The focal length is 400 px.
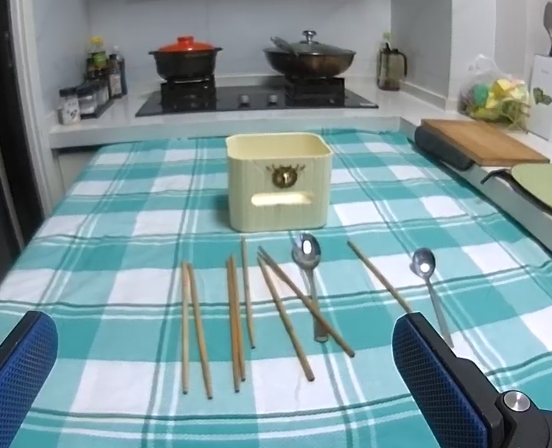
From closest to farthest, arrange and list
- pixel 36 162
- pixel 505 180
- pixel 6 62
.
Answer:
pixel 505 180, pixel 6 62, pixel 36 162

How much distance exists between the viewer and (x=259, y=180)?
584 millimetres

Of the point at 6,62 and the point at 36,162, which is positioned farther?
the point at 36,162

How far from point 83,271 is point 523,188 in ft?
2.421

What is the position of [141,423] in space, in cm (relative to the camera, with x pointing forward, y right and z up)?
(31.0, -11.4, -18.0)

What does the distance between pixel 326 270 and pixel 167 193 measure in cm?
36.9

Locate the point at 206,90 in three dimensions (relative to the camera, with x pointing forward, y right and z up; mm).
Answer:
(1234, -222, 435)

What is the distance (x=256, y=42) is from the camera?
4.818 ft

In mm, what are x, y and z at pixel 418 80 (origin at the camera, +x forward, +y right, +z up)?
(1369, 550, 528)

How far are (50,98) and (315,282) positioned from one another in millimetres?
949

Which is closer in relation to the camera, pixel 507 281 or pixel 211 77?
pixel 507 281

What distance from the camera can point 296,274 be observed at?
1.738 feet

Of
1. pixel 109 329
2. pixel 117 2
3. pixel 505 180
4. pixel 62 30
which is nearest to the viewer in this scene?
pixel 109 329

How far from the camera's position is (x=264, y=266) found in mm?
542

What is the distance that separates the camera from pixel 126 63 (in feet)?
4.649

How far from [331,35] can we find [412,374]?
1.619 meters

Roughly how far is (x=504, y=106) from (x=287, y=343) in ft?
3.313

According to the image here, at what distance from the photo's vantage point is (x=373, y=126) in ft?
3.618

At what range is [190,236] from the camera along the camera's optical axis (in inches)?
23.97

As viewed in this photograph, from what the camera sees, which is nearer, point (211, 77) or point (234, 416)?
point (234, 416)

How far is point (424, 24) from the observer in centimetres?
123.4

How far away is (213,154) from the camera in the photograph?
953 millimetres

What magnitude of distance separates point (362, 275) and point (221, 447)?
1.005 ft
